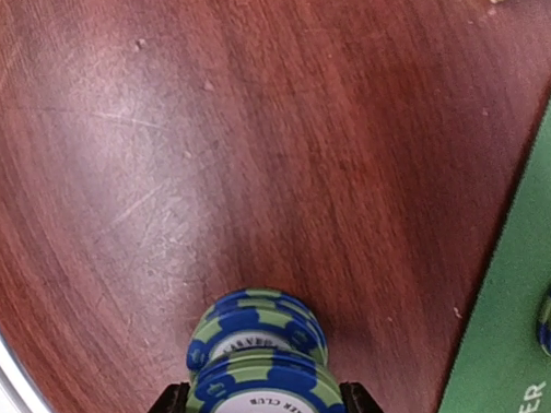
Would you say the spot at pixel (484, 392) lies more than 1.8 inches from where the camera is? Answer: Yes
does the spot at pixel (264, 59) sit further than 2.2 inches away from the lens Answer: Yes
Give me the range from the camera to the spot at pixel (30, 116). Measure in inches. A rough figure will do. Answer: 4 inches
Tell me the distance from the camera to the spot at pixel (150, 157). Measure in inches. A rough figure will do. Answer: 4 inches
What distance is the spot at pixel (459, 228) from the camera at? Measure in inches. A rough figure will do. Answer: 4 inches
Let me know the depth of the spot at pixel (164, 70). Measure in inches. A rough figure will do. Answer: 4 inches
